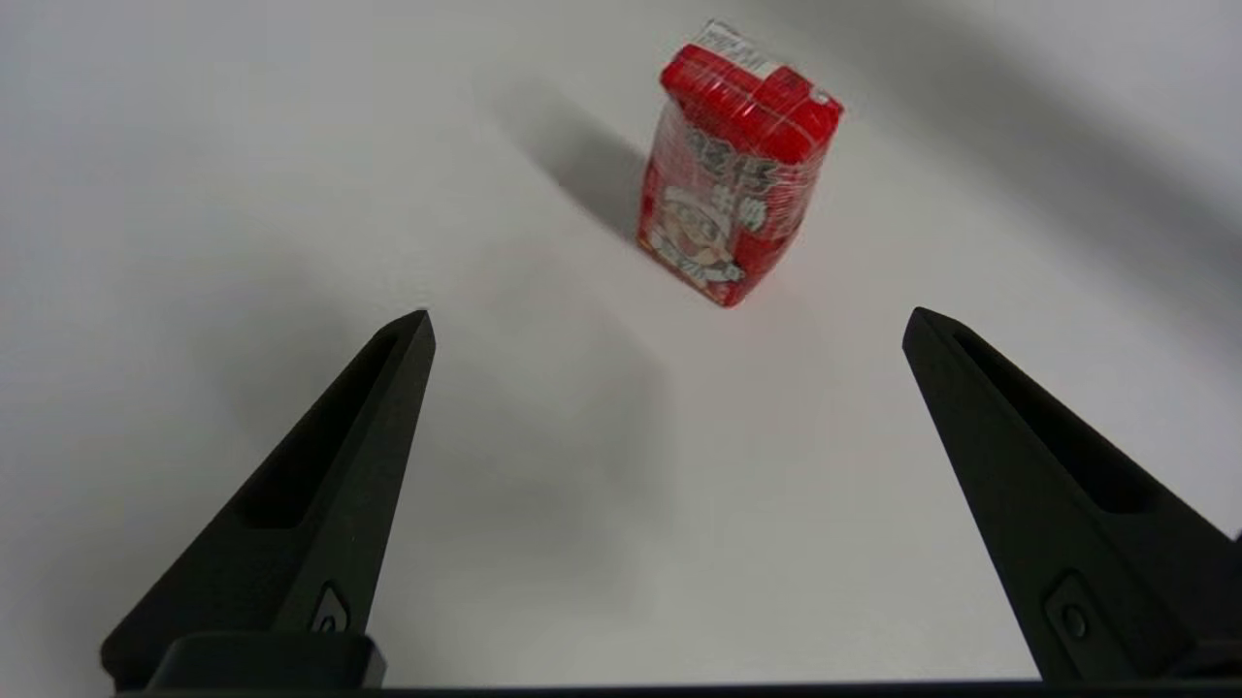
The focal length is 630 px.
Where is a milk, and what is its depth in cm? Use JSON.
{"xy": [735, 164], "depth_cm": 17.6}
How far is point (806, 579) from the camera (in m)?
0.21
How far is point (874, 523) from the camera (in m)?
0.21
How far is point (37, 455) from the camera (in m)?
0.22
